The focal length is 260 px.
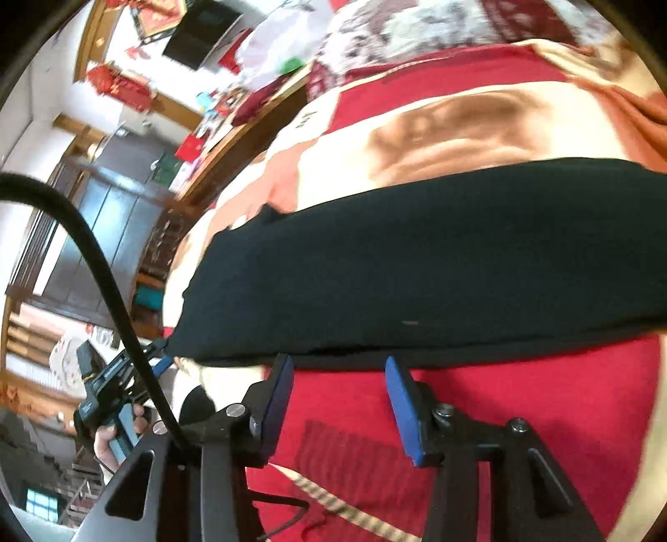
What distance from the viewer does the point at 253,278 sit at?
204mm

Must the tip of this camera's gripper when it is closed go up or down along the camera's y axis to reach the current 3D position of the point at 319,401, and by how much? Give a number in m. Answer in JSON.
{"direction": "down", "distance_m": 0.037}

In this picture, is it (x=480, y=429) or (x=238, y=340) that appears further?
(x=238, y=340)

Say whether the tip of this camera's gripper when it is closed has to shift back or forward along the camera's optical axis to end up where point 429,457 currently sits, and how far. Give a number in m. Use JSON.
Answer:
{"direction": "back", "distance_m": 0.070}

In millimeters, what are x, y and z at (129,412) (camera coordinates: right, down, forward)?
(-280, 160, 238)

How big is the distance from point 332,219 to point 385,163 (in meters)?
0.079

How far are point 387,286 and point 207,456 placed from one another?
0.394ft

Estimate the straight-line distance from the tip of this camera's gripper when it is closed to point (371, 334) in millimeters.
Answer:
27

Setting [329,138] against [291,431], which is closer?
[291,431]

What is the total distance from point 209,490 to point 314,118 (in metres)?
0.411

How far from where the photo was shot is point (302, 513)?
0.138 m

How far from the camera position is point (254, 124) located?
0.663 metres

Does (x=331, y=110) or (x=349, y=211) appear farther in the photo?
(x=331, y=110)

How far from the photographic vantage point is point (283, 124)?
0.679 m

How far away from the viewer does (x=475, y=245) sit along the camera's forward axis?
0.118 meters

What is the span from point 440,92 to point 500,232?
19.7 centimetres

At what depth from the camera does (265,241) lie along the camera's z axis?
20.2 centimetres

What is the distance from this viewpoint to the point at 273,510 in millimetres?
159

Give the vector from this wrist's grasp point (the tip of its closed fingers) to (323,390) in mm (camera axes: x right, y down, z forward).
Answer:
(-9, 29, 40)

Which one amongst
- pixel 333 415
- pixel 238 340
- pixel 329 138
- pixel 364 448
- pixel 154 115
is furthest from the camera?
pixel 154 115

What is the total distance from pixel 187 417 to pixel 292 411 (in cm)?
22.7

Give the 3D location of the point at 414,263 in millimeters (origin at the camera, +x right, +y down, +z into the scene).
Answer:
(43, -17, 137)

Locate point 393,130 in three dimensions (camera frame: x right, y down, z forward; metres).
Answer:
(0.051, -0.145, 0.188)

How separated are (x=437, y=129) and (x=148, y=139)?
3.192m

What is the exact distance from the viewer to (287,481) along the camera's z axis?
162 millimetres

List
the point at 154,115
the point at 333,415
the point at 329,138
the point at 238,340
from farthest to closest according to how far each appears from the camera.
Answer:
the point at 154,115 → the point at 329,138 → the point at 238,340 → the point at 333,415

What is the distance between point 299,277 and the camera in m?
0.181
